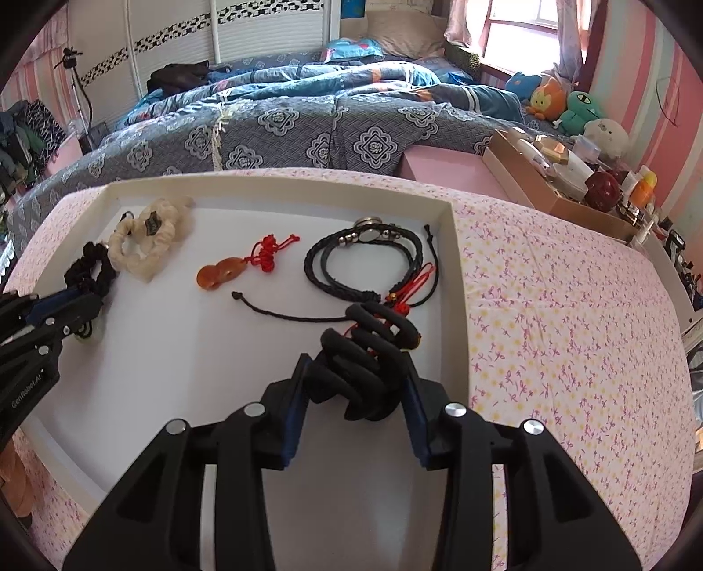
Which is closest to the camera between the point at (121, 259) and the point at (366, 512)?
(A) the point at (366, 512)
(B) the point at (121, 259)
Answer:
A
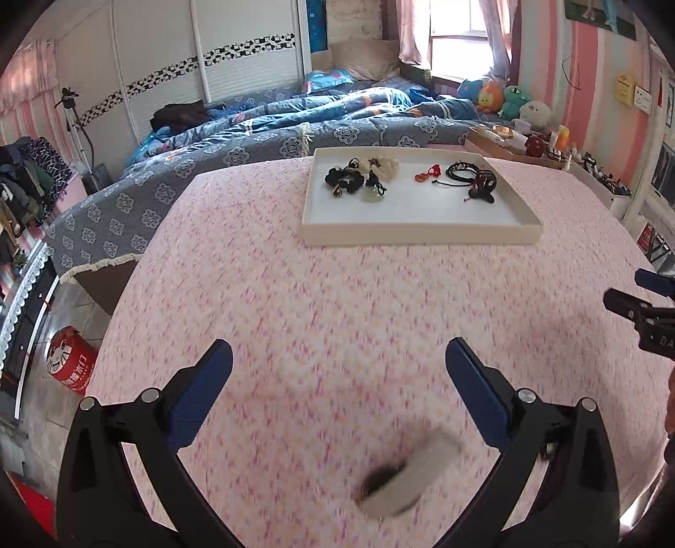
Which is closest to the camera between the point at (266, 444) and the point at (238, 151)?
(A) the point at (266, 444)
(B) the point at (238, 151)
Answer:
A
